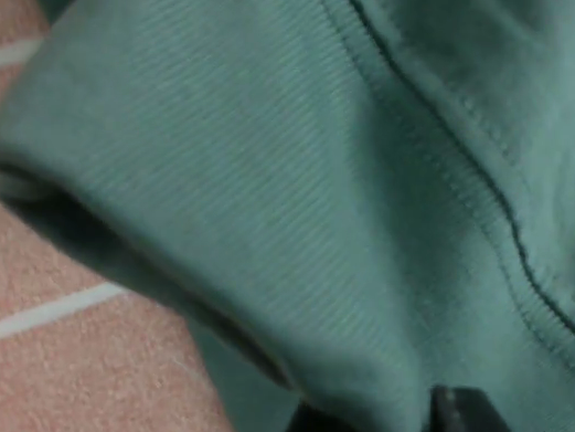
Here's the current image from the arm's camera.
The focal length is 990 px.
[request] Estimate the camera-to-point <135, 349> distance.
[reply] 16.1 cm
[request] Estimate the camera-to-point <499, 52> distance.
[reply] 16.5 cm
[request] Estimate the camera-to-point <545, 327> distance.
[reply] 17.6 cm
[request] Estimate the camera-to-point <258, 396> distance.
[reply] 16.9 cm
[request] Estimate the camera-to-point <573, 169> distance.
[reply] 17.9 cm
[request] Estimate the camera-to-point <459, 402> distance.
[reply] 10.9 cm
